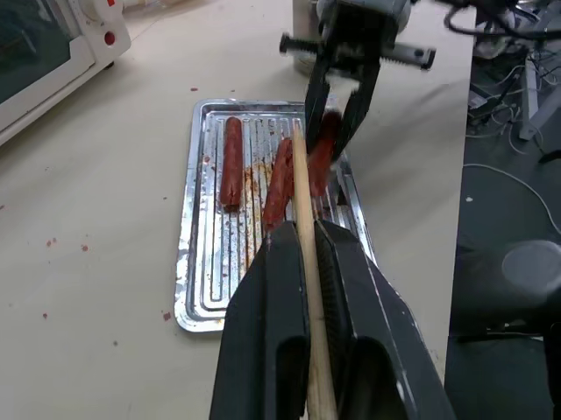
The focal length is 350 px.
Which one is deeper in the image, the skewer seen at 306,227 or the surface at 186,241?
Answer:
surface at 186,241
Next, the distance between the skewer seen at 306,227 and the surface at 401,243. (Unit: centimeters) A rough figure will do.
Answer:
18
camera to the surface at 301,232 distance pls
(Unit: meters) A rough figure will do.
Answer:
0.10
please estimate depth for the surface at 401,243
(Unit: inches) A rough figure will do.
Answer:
10
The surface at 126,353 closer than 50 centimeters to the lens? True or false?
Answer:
True
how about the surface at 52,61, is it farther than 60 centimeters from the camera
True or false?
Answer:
False
